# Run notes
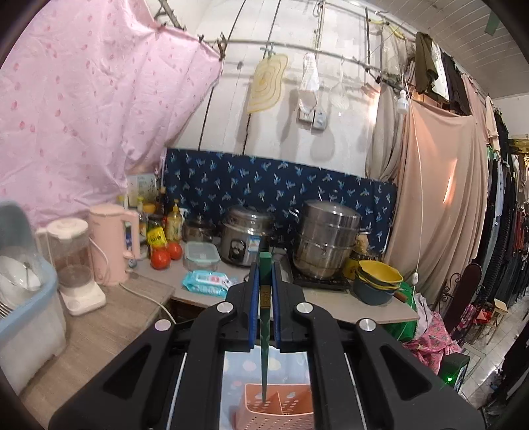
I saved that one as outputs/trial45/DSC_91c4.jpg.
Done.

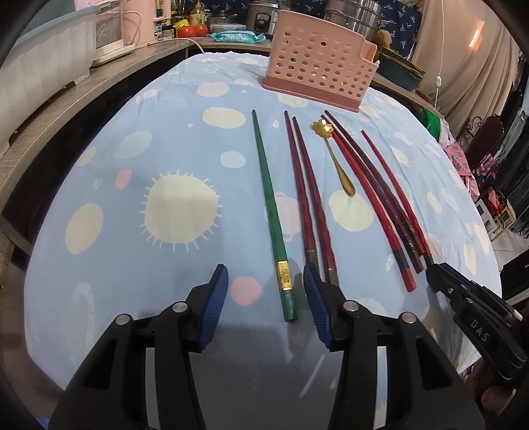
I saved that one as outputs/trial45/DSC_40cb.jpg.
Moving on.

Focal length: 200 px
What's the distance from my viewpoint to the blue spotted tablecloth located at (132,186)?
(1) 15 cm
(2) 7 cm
1
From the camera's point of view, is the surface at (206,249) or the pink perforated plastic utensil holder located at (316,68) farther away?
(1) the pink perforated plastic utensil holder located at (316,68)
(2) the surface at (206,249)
1
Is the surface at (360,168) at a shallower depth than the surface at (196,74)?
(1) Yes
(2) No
1
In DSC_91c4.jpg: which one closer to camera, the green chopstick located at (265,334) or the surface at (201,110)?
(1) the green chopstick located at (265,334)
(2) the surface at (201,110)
1
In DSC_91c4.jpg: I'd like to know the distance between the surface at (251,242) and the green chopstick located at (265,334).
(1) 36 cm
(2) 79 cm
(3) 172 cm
2
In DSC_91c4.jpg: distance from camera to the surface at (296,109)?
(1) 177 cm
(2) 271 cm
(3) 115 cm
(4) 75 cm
3
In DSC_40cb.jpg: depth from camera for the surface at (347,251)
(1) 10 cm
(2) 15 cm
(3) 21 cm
2
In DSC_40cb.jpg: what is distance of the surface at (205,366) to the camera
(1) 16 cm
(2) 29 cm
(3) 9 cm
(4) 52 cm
3
